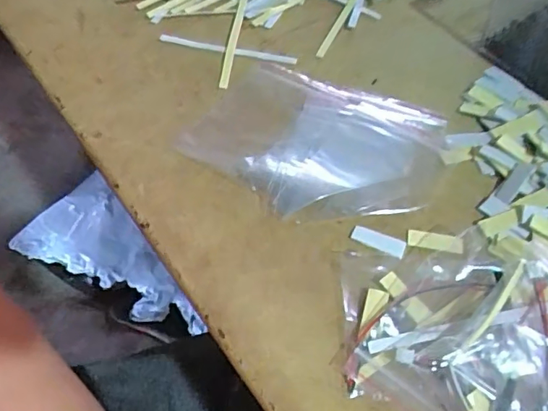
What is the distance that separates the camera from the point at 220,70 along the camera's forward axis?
355mm

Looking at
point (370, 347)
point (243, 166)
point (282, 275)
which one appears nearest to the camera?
point (370, 347)

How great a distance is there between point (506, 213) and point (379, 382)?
11.7 centimetres

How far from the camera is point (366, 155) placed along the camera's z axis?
299 millimetres

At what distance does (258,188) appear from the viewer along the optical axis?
29.0cm

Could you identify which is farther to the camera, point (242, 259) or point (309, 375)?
point (242, 259)

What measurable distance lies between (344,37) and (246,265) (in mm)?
200

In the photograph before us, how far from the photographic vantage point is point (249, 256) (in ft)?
0.87

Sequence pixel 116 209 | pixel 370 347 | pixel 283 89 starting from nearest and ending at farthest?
pixel 370 347, pixel 283 89, pixel 116 209

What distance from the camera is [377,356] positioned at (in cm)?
23.1

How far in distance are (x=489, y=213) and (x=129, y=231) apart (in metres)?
0.91

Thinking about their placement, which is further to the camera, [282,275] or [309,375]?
[282,275]

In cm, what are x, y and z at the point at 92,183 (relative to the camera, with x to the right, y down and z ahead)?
(-39.6, -4.8, 112.9)

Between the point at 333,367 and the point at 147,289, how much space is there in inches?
33.93

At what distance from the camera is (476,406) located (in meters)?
0.21

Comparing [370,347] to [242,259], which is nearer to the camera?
[370,347]

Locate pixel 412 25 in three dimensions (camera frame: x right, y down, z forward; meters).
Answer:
(0.104, -0.134, 0.388)

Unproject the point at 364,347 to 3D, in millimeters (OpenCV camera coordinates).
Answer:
(40, 63, 231)

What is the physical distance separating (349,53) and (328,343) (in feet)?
0.71

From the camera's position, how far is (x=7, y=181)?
1.30m

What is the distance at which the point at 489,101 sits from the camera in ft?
1.08

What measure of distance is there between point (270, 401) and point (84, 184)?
1008mm

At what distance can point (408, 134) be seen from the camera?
313 mm
